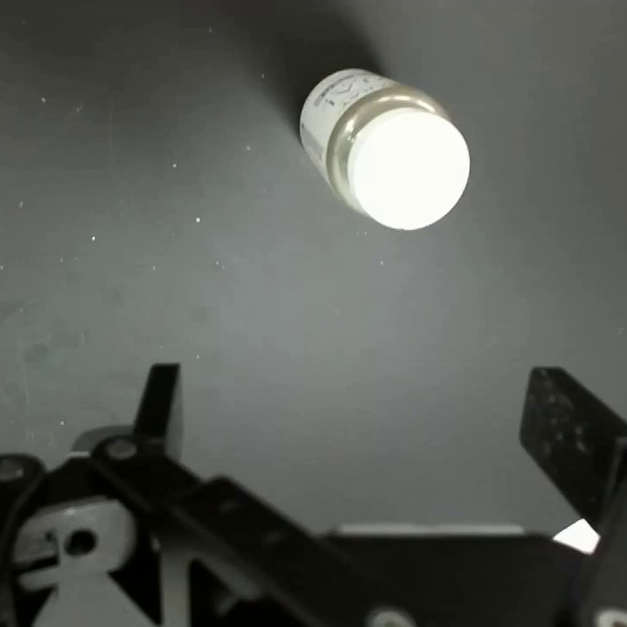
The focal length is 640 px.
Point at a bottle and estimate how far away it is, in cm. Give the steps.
Location: (383, 142)
Edge pixels: (352, 208), (414, 89)
Span in pixels = sqrt((414 - 352)^2 + (208 - 89)^2) = 134 px
Physical span: about 4.9 cm
Distance = focal length * physical span / span in pixels = 640 * 4.9 / 134 = 23.4 cm
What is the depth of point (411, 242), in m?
0.353
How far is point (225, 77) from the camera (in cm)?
30.9
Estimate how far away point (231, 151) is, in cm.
32.5
